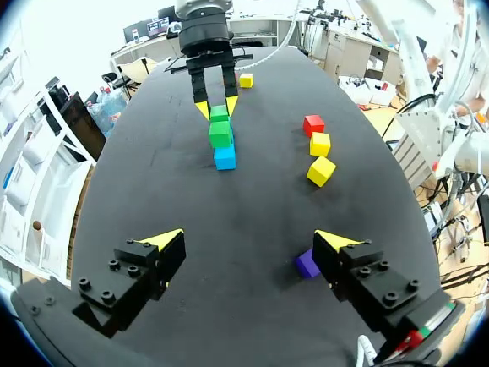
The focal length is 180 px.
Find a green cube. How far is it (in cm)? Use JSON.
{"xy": [220, 132], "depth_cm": 25.8}
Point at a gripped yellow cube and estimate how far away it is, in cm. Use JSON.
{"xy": [246, 79], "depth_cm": 42.9}
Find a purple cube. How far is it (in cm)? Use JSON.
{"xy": [306, 265], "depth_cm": 17.0}
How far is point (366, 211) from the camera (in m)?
0.23
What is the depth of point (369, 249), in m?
0.06
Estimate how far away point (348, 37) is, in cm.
127.7
